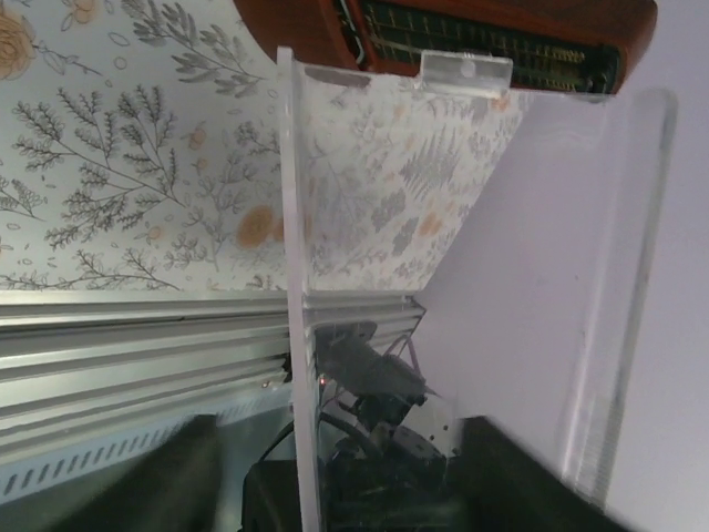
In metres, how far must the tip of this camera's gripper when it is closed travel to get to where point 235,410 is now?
0.46

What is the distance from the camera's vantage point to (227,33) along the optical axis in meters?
0.28

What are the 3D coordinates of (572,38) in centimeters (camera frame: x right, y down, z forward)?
(9.0, -9.4, 20.1)

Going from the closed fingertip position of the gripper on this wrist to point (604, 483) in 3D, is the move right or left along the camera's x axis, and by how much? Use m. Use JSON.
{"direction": "right", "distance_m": 0.396}

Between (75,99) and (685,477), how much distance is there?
889 mm

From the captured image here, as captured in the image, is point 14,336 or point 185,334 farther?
point 185,334

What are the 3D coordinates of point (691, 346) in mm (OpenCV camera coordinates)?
(497, 118, 724)

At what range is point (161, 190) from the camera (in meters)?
0.30

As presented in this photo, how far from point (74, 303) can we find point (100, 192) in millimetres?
76

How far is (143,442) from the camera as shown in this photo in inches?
16.32

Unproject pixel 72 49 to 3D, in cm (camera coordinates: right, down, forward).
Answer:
(-13.1, -10.1, 21.5)

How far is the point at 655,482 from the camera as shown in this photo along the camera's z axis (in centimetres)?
74.0

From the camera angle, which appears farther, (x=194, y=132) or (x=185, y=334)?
(x=185, y=334)

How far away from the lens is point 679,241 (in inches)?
28.92

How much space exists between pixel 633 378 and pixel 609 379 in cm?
3.2

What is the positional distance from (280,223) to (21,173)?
0.707 feet

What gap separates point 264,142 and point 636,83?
2.242 ft

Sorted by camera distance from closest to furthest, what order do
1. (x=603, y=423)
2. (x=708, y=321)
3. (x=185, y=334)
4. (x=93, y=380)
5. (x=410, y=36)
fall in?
(x=410, y=36) < (x=93, y=380) < (x=185, y=334) < (x=708, y=321) < (x=603, y=423)

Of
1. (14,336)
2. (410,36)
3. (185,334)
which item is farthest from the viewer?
(185,334)

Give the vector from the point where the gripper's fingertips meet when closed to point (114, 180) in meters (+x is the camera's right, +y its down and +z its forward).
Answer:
(-0.135, -0.083, 0.171)

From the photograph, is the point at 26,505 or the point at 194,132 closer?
the point at 194,132

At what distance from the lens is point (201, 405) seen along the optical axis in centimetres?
45.9

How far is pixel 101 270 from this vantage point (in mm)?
292

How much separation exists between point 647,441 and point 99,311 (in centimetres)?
79.2

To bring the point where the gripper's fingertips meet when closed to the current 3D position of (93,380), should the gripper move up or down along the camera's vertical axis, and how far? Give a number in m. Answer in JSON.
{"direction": "down", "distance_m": 0.047}

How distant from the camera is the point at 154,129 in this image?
270 mm

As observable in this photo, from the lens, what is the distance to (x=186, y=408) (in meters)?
0.44
